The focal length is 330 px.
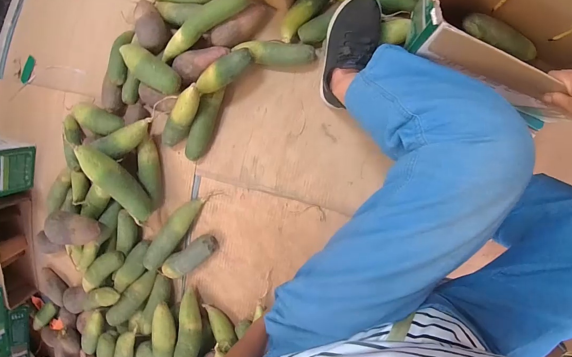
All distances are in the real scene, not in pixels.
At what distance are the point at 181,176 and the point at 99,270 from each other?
0.346 metres

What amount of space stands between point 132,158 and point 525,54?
859 millimetres

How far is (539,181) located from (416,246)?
38.6cm

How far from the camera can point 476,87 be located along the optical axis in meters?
0.276

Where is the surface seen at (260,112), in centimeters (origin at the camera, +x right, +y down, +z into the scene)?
(-5.9, -14.5, 71.7)

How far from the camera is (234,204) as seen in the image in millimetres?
746

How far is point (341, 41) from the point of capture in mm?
578

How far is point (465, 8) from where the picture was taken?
423mm

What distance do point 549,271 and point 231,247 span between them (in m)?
0.651

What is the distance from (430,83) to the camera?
12.30 inches

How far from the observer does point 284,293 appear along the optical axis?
406mm

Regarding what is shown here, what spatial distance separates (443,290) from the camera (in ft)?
1.434

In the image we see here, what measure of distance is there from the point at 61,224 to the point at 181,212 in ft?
1.063

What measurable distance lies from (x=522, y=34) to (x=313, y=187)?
53.2 centimetres

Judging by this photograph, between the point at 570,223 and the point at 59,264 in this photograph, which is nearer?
the point at 570,223

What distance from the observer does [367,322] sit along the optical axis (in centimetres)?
32.6

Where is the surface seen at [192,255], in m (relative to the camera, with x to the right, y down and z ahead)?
(-0.221, 0.176, 0.724)

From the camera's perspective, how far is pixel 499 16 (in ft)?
1.364

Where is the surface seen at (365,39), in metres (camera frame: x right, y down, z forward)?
(0.140, -0.263, 0.561)
